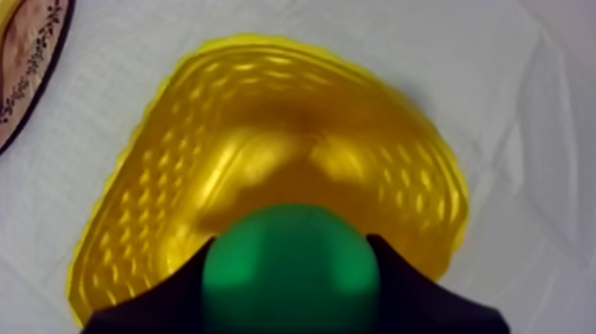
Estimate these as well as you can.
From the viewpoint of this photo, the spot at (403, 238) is 22.0 centimeters away.
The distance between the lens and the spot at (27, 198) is 23.2 centimeters.
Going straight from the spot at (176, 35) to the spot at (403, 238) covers 23.1 centimeters.
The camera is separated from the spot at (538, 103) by 28.9 centimeters.
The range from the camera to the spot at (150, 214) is 20.3 centimeters.
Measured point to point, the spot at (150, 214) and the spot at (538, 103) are 35.9 centimeters apart.
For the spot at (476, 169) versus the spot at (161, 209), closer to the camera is the spot at (161, 209).
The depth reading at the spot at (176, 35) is 24.9 centimeters.
